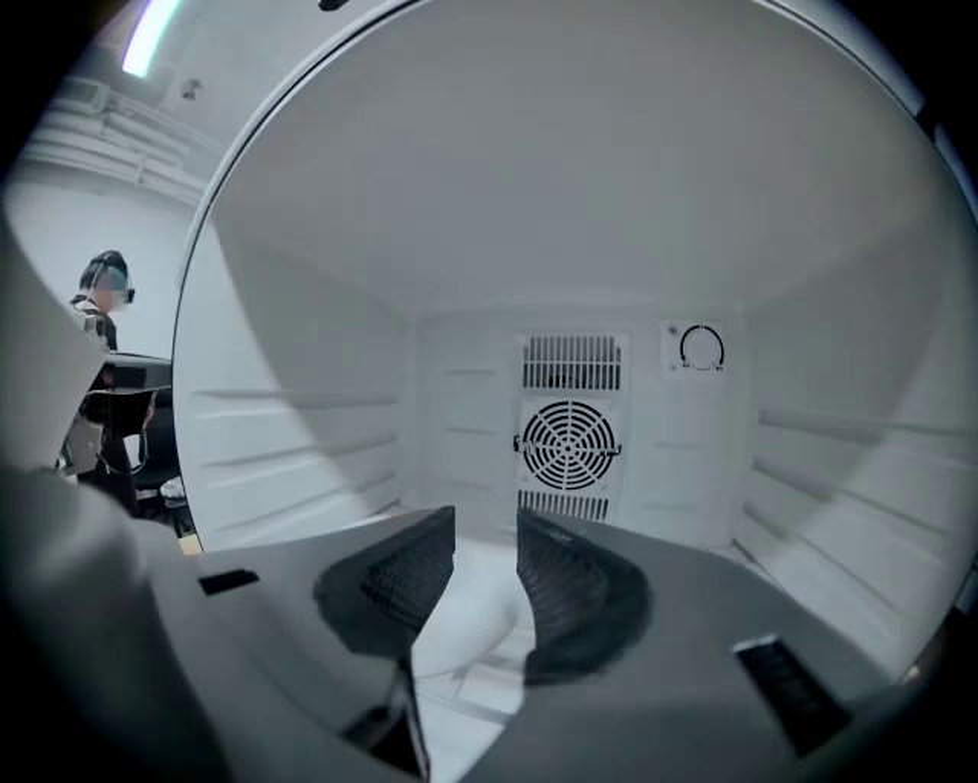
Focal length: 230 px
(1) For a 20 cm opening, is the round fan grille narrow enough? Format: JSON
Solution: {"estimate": true}
